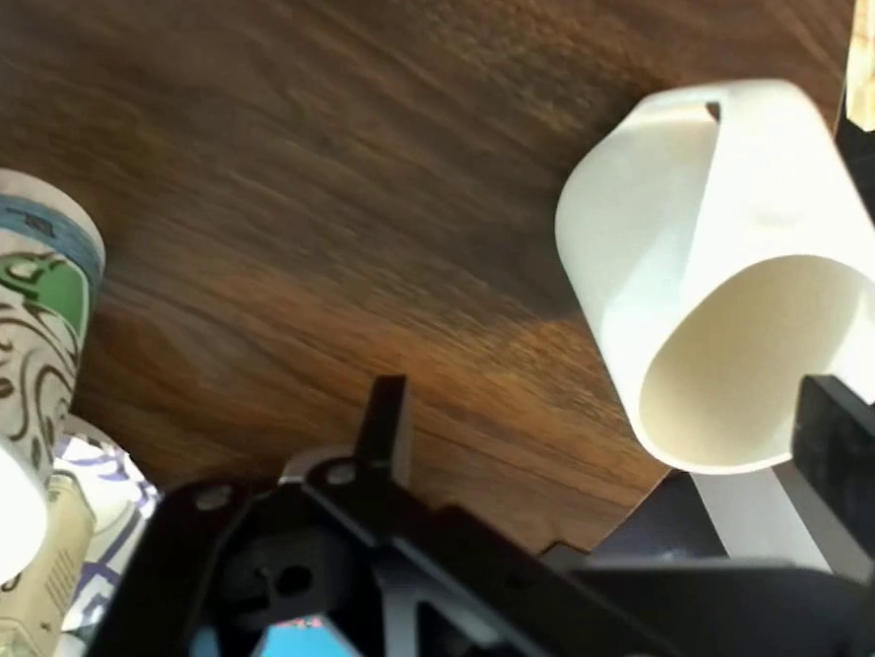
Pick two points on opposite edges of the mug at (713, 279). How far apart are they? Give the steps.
Real size: about 7.8 cm
Opposite edges: (591, 332), (868, 214)
Size in pixels = sqrt((868 - 591)^2 + (332 - 214)^2) = 301 px
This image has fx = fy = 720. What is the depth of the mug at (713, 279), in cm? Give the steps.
Distance from the camera = focal length * real size / size in pixels = 720 * 7.8 / 301 = 18.7 cm
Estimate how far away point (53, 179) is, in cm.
24.2
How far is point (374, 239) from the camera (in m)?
0.274
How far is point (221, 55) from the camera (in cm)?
22.6
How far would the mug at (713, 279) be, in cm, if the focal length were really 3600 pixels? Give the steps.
Distance from the camera = focal length * real size / size in pixels = 3600 * 7.8 / 301 = 93.3 cm
